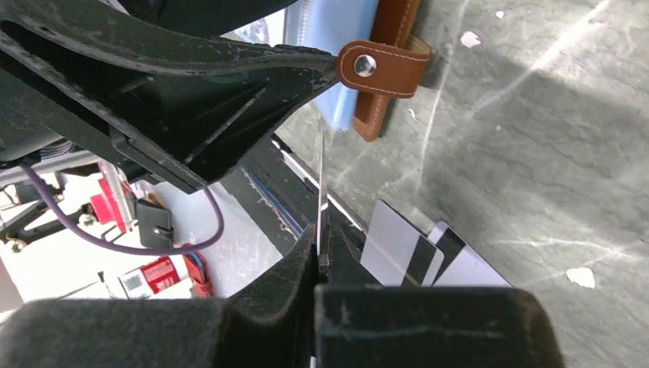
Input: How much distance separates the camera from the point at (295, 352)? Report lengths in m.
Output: 0.062
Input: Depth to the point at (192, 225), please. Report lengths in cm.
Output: 64.7
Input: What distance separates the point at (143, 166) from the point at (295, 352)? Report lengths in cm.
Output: 12.1
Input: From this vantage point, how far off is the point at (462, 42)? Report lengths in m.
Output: 0.155
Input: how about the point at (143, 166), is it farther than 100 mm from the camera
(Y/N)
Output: Y
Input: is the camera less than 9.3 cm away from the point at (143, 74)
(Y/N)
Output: N
